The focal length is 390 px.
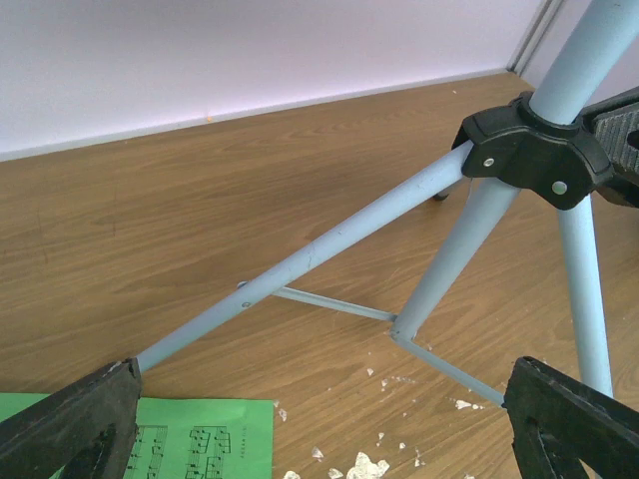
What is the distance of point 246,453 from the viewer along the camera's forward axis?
29.1 cm

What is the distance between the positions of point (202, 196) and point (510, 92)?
1.922ft

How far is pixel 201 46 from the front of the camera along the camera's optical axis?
47.5 cm

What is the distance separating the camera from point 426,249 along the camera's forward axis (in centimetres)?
44.1

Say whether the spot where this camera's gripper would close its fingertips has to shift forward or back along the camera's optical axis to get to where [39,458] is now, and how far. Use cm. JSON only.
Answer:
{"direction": "back", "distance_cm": 3.2}

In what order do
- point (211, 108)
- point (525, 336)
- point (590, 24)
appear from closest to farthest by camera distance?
point (590, 24) → point (525, 336) → point (211, 108)

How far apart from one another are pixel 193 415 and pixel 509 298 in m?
0.331

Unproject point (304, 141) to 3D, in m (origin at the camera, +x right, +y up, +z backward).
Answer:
(-0.019, 0.139, -0.530)

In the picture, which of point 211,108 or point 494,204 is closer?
point 494,204

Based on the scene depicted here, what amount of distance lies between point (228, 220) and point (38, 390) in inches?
8.80

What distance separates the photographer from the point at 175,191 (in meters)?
0.443

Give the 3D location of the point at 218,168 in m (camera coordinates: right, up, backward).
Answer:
(-0.121, 0.092, -0.475)

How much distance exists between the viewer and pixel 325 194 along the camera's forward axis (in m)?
0.473

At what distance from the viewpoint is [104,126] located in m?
0.491

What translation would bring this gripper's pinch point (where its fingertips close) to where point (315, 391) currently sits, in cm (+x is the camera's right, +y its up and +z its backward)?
(-0.3, -9.0, -23.3)

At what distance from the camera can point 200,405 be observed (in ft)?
1.010

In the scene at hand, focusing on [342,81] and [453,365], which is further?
[342,81]

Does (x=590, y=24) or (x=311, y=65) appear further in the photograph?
(x=311, y=65)

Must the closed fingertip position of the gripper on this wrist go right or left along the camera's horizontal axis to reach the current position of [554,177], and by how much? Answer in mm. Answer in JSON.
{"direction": "right", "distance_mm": 101}

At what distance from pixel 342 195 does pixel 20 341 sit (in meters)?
0.346

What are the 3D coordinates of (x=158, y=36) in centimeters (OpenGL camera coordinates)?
(-18.3, 23.7, -44.4)

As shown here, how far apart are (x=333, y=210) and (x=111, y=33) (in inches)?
12.20

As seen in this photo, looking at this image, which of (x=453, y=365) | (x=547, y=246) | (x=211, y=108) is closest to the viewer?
(x=453, y=365)

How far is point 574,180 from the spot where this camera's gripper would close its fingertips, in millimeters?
140

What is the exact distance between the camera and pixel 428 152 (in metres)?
0.555

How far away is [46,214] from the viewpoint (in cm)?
39.9

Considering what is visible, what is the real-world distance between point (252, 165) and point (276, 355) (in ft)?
0.810
